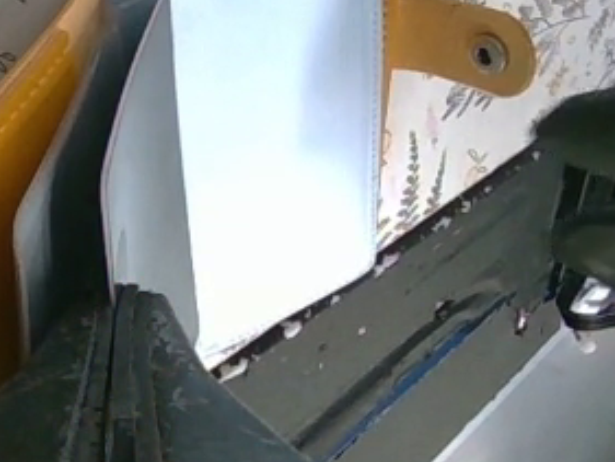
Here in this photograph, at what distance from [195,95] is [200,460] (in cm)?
9.9

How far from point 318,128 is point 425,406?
0.625ft

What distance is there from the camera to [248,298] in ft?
0.694

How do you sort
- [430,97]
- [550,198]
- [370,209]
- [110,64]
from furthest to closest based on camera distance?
[550,198] → [430,97] → [370,209] → [110,64]

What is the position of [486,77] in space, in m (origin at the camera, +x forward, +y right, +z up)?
(0.212, 0.037, 0.033)

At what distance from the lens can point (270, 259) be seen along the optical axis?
0.691 feet

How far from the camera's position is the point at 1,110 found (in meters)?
0.113

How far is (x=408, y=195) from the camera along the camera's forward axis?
29.6 cm

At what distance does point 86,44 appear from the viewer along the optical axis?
0.445 ft

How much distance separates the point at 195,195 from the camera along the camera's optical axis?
180mm

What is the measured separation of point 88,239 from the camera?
0.130 m

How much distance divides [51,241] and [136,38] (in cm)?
4.4

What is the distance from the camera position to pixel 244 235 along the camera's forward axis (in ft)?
0.652

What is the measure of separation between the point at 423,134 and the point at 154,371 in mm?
197

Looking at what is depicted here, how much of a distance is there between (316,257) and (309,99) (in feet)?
0.145

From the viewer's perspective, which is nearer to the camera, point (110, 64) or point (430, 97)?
point (110, 64)

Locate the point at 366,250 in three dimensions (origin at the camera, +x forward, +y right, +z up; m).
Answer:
(0.241, 0.013, -0.005)

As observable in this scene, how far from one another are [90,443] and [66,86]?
60 mm

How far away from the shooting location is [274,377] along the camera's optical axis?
10.37 inches

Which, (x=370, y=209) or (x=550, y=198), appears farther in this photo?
(x=550, y=198)

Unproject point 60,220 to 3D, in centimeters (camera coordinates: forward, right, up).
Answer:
(12.1, -3.3, 0.1)

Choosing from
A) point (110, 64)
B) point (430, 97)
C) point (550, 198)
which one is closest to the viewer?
point (110, 64)
